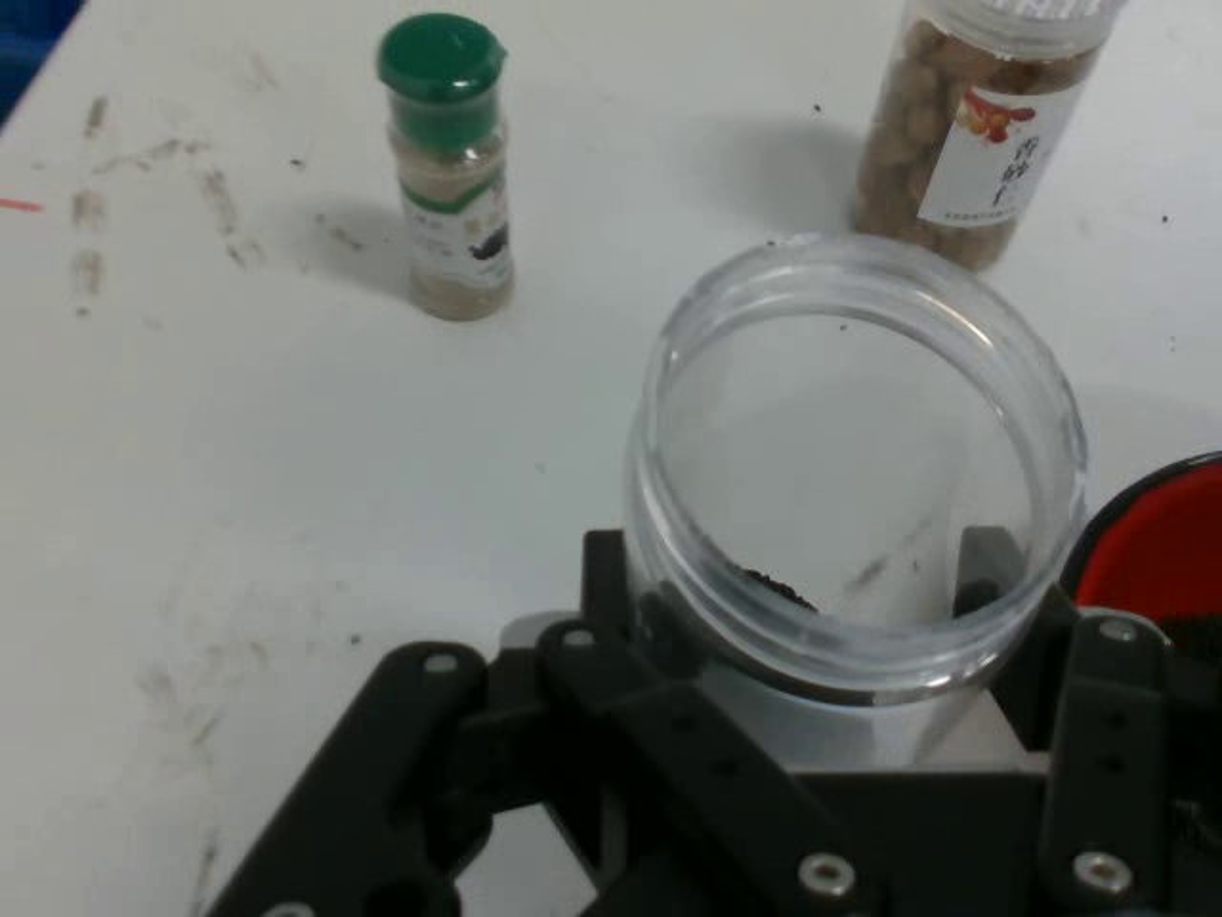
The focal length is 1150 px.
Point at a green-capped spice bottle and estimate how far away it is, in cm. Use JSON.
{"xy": [440, 58], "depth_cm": 33.5}
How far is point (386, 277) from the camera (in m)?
0.42
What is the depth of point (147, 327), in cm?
40.8
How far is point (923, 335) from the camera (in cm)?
19.4
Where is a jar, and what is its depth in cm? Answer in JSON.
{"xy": [986, 77], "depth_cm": 35.5}
